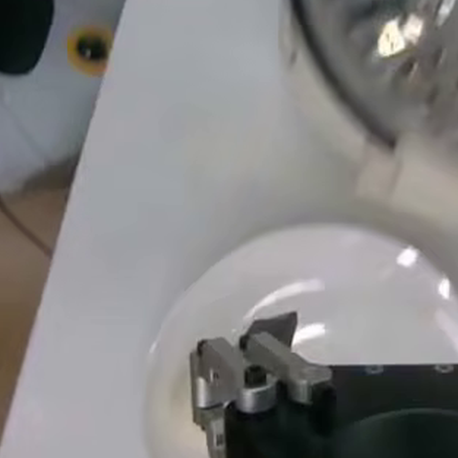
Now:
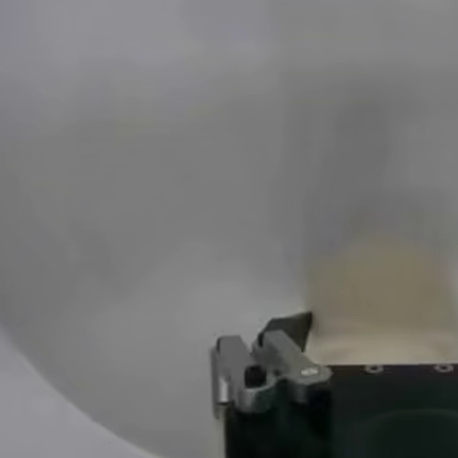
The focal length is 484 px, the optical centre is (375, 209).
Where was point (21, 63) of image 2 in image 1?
[195, 320]
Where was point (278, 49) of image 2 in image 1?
[315, 336]
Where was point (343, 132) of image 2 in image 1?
hidden
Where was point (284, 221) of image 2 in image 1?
hidden
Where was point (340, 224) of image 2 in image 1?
hidden
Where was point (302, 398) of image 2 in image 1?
on the gripper
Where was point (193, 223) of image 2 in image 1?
hidden
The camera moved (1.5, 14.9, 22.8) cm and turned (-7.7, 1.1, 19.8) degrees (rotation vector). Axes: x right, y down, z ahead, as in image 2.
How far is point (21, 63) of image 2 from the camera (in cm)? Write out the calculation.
Match in image 1: (195, 320)
Lens distortion: too large to triangulate
Depth ≈ 19.7 cm
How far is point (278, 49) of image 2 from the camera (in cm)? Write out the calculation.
Match in image 1: (315, 336)
Lens distortion: small
Corrected for the turn = (315, 336) rotated by (7.7, -1.1, -19.8) degrees = (342, 284)
Parallax in y = 284 - 49 = 235 px
Pixels from centre = 284 - 209 = 75 px
Depth = (focal length * move down - pixels from centre * move ahead) / parallax = (484 * 14.9 - 75 * 22.8) / 235 = (7211.6 - 1710) / 235 = 5501.6 / 235 = 23.4 cm
